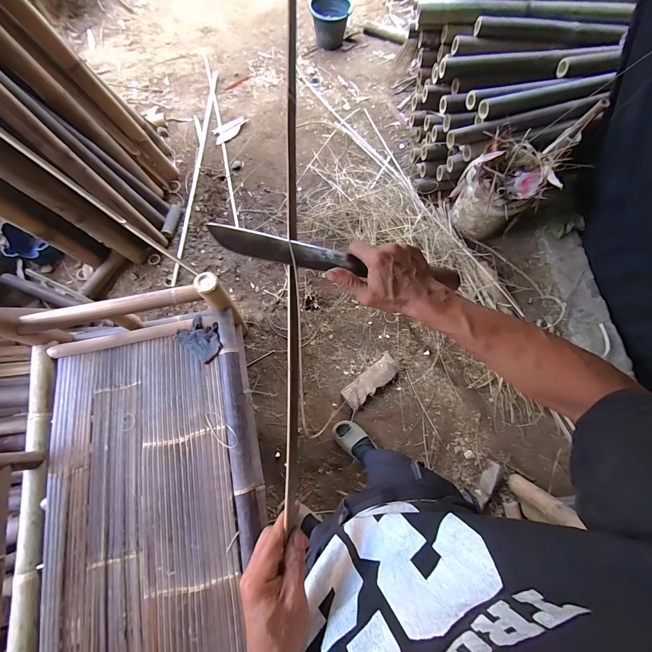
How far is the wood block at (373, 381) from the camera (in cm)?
139.4
